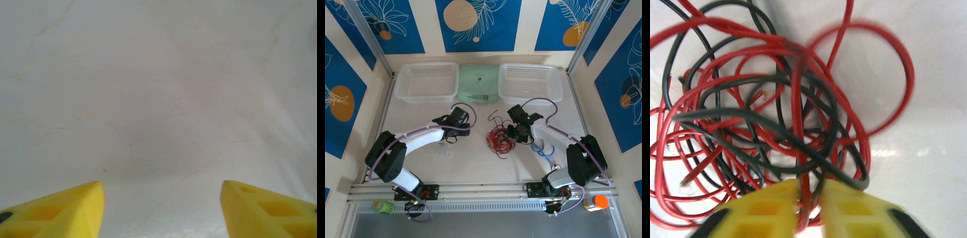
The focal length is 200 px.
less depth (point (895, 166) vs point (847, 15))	Point (847, 15).
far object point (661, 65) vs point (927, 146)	Point (661, 65).
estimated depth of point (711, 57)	13.0cm.
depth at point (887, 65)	11.1cm.
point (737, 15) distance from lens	12.3cm.
